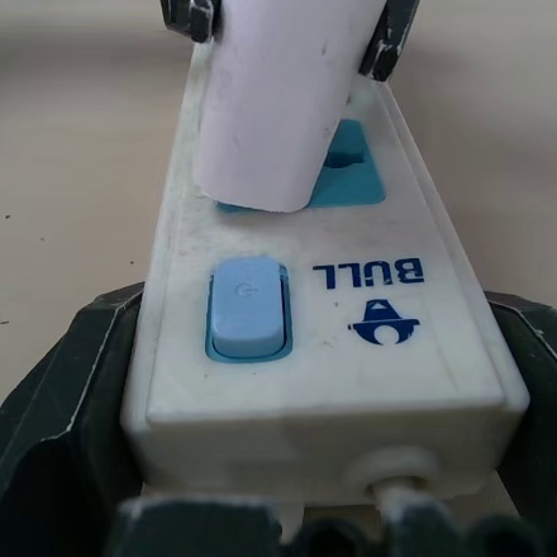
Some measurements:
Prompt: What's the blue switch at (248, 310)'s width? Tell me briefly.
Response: Width-wise, the blue switch at (248, 310) comes in at 1.2cm.

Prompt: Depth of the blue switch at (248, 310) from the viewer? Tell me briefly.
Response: From the viewpoint of this photo, the blue switch at (248, 310) is 7.4cm away.

